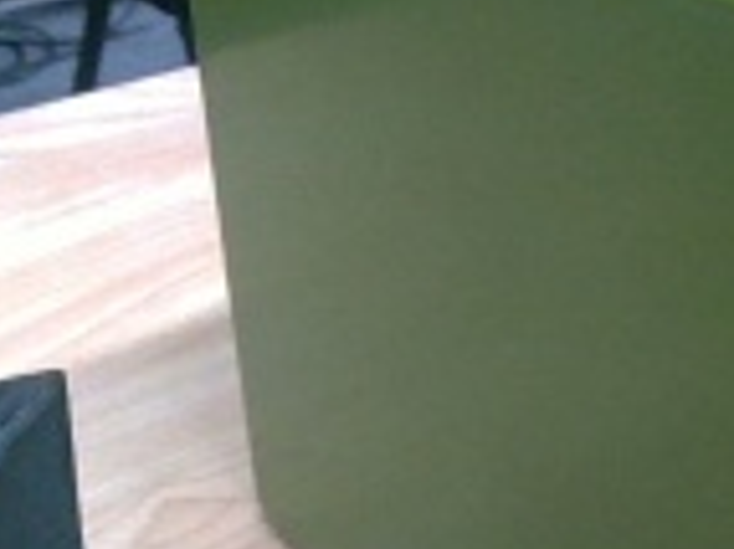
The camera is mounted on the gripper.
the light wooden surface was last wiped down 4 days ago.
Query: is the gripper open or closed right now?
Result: i can't tell, since no gripper jaws are clearly visible in the photo.
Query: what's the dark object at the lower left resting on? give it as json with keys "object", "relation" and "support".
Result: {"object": "dark object", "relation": "on", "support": "wooden surface"}
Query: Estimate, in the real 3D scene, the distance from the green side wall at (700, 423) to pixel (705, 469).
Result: The distance separating the green side wall at (700, 423) and pixel (705, 469) is roughly 0.5 cm.
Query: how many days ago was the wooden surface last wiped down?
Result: it was last wiped down 4 days ago.
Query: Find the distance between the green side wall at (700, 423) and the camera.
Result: Measured from the camera, the green side wall at (700, 423) is 9.8 cm away.
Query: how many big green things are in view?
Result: there is one big green thing in view.
